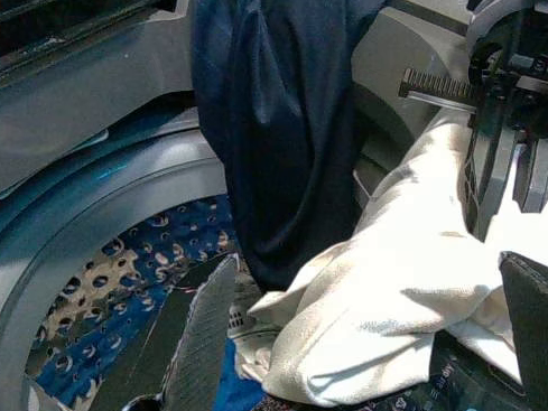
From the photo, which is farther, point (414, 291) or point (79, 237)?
point (79, 237)

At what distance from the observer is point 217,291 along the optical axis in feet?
0.313

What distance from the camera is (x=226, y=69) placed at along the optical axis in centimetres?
37.3

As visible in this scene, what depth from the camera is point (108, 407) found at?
6.7cm

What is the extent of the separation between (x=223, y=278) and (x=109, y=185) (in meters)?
0.357

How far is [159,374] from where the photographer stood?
0.069 m

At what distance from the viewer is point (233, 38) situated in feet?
1.192

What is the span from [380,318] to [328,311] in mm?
17

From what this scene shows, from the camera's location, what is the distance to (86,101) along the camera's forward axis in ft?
1.159

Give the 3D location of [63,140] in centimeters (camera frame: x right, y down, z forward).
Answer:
(-15.7, -4.9, 35.2)

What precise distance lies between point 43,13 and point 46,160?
102 millimetres

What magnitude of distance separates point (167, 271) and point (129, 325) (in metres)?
0.072

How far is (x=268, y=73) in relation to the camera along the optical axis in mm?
360

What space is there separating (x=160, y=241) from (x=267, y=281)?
14.1cm

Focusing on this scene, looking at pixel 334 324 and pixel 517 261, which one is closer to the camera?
pixel 517 261

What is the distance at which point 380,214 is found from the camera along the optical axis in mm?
192

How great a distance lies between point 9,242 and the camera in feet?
1.216

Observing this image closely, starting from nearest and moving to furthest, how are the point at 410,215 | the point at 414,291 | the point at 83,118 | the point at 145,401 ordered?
the point at 145,401
the point at 414,291
the point at 410,215
the point at 83,118

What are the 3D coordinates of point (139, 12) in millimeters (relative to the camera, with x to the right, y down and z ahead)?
(-105, -152, 368)

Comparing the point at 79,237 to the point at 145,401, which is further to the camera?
the point at 79,237

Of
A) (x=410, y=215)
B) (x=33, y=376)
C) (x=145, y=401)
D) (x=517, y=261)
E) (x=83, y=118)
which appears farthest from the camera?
(x=33, y=376)

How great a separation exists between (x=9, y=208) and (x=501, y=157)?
1.165ft

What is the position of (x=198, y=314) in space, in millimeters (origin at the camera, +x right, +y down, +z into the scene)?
(-13, 20, 84)
